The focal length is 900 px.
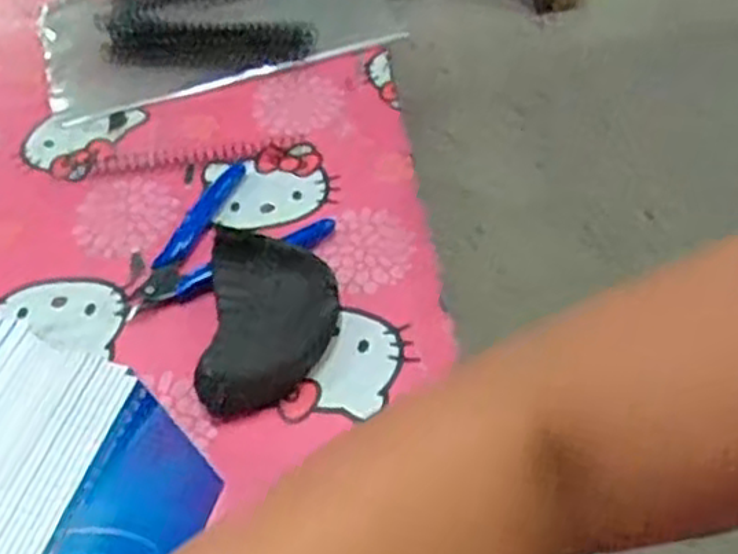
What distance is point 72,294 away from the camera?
1.692ft

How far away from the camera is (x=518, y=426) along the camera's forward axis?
0.276 metres

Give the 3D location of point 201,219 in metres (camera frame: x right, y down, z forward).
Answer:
(-0.104, -0.036, 0.558)

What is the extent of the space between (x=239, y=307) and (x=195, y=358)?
0.035 meters

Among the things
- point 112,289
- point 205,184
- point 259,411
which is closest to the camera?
point 259,411

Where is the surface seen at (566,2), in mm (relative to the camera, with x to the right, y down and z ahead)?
(501, -696, 2234)

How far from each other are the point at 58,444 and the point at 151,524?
0.052 m

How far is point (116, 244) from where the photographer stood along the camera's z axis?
54.2 cm

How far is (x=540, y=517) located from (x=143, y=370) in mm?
265

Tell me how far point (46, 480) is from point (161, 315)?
0.153 m

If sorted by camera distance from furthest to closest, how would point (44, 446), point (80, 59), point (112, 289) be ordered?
point (80, 59) > point (112, 289) > point (44, 446)

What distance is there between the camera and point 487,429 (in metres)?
0.279

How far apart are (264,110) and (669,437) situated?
0.428 meters

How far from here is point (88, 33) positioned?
26.27 inches

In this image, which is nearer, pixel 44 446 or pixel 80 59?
pixel 44 446

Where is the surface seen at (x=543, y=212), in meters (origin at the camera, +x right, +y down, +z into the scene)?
(0.329, -0.122, 1.673)

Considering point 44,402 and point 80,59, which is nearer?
point 44,402

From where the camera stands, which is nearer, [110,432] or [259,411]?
[110,432]

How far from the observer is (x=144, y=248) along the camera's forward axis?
541mm

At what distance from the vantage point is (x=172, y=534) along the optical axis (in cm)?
38.7

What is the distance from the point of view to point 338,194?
0.553 metres

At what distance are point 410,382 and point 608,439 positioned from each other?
7.67 inches

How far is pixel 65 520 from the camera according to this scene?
1.115 feet
